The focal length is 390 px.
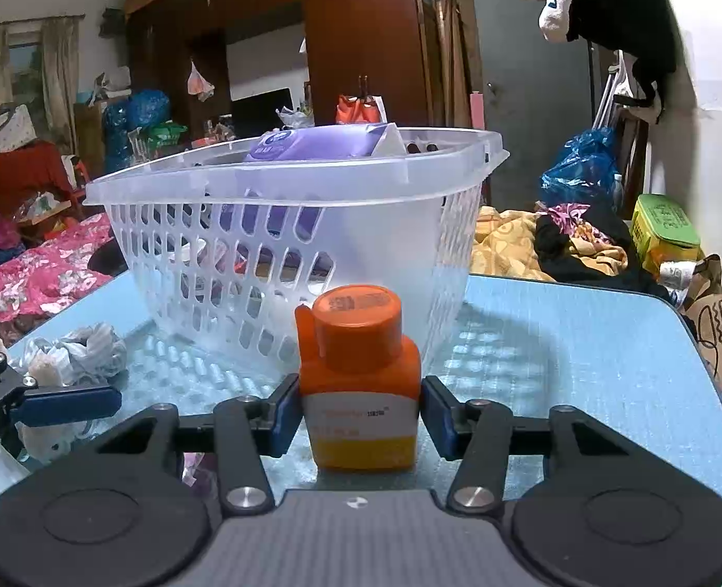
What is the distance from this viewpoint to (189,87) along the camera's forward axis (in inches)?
103.25

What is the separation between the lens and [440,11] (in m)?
2.110

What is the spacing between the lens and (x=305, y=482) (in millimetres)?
154

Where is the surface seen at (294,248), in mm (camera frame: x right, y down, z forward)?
(-29, -20, 171)

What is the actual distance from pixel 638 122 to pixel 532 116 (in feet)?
3.982

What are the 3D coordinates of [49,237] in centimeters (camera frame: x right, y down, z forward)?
(-219.9, -39.3, 206.4)

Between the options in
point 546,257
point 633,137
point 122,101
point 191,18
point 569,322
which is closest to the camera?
point 569,322

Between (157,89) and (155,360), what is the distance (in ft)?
11.339

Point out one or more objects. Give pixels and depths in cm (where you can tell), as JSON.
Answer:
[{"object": "orange-capped bottle", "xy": [360, 378], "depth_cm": 12.2}, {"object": "green tin", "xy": [664, 227], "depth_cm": 79.4}, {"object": "blue table", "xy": [575, 375], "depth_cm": 20.5}, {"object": "clear plastic basket", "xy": [357, 187]}, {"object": "purple package", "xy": [315, 144], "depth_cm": 26.0}, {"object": "crumpled grey-white cloth", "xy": [81, 352]}]

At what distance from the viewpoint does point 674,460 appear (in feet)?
0.441

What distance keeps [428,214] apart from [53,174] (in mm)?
3343

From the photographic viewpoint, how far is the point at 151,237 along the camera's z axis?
0.745ft

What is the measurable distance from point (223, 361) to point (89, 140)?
366.5 cm

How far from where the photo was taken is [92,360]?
19.5cm

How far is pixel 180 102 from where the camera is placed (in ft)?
8.877

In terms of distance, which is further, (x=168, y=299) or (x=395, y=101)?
(x=395, y=101)

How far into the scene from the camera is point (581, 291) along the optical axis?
289 millimetres
